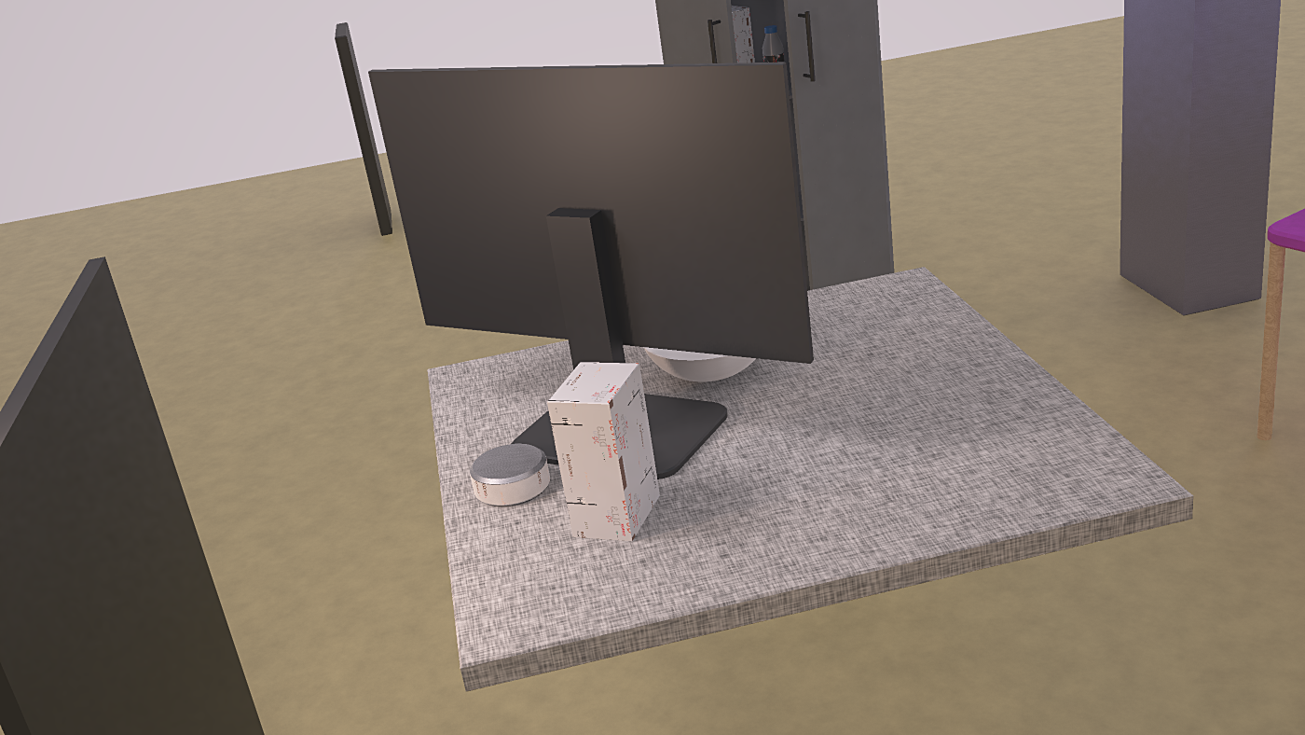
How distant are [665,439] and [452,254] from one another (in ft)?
1.084

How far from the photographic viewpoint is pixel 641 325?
4.758 feet

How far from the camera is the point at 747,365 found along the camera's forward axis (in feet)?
5.288

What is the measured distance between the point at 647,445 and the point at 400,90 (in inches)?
19.22

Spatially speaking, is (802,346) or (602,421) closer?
(602,421)

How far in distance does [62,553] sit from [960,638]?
1.517m

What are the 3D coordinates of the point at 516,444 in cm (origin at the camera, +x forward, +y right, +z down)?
(147.7, -15.2, 8.6)

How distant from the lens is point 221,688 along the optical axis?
1.780 metres

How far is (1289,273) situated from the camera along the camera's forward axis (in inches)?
134.94

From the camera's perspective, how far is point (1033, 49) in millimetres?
5917

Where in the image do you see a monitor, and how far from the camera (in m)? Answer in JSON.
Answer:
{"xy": [606, 214], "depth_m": 1.407}

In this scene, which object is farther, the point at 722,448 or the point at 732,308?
the point at 722,448

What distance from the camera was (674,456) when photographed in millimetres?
1454

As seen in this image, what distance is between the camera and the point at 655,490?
1.389m

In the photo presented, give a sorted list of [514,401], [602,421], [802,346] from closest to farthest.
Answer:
[602,421], [802,346], [514,401]

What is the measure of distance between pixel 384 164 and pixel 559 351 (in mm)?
4094

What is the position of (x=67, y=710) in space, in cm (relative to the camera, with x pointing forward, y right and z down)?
(120.4, -53.5, 31.3)

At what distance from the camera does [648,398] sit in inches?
62.68
